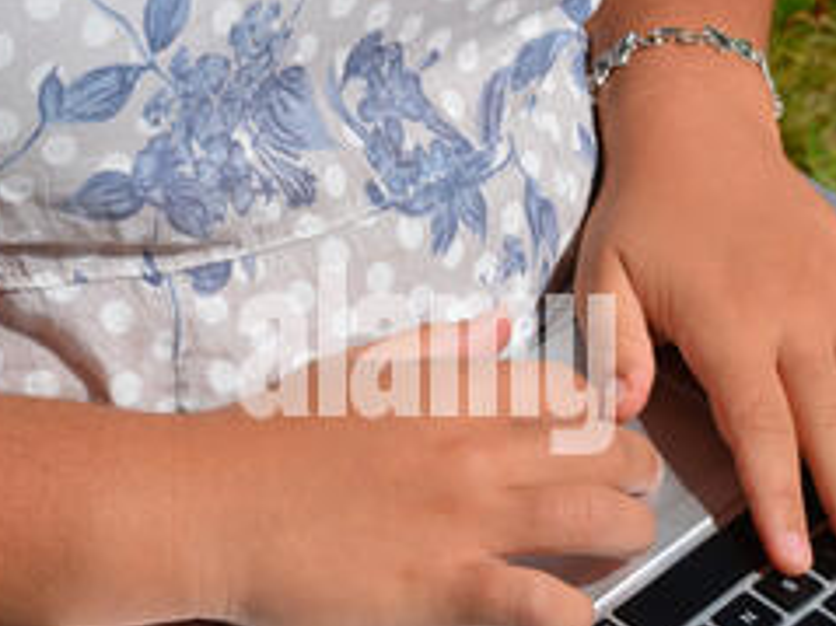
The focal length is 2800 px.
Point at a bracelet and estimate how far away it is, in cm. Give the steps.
Location: (683, 40)
Edge pixels: (603, 54), (764, 57)
Size in the image = √((764 − 603)² + (57 − 54)²) = 161 px
True size ≈ 5.8 cm
Distance from the camera = focal length × true size / size in the image = 2800 × 5.8 / 161 = 100.9 cm
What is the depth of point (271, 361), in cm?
88.6
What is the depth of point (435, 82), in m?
0.913
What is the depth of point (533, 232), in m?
0.942
